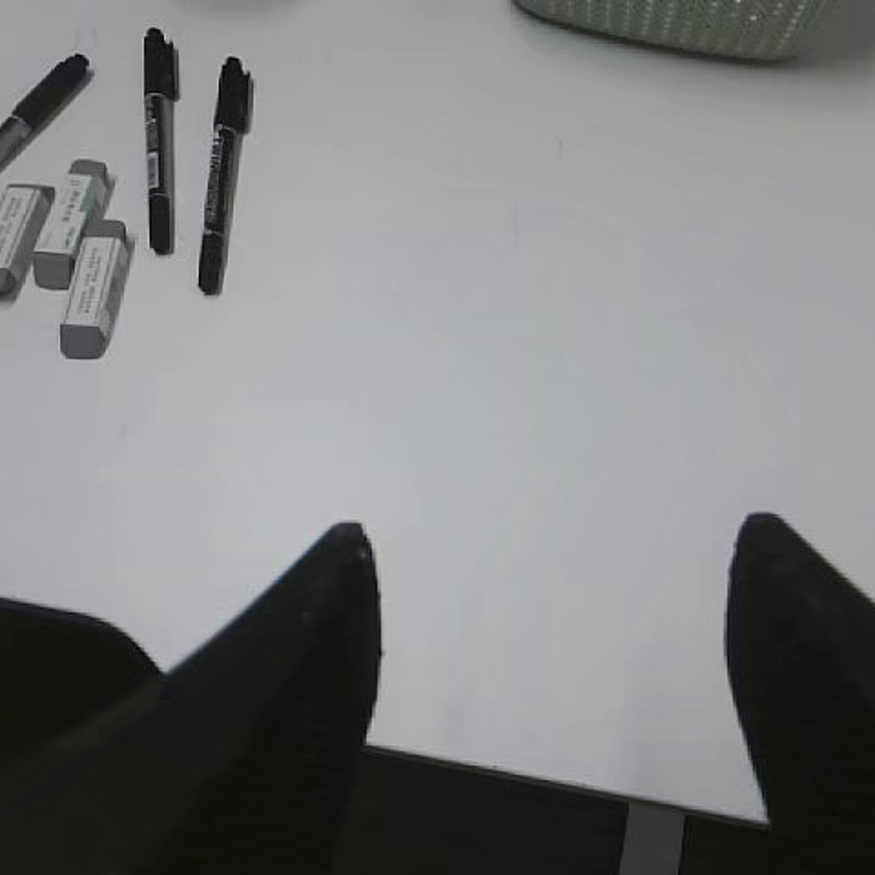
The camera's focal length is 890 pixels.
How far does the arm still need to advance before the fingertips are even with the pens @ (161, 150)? Approx. 33 cm
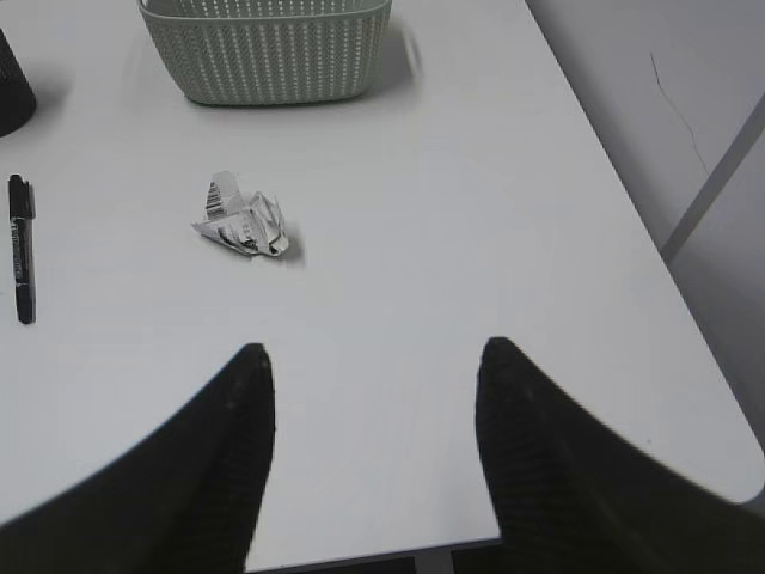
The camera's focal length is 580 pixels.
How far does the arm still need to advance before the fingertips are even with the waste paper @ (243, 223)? Approx. 30 cm
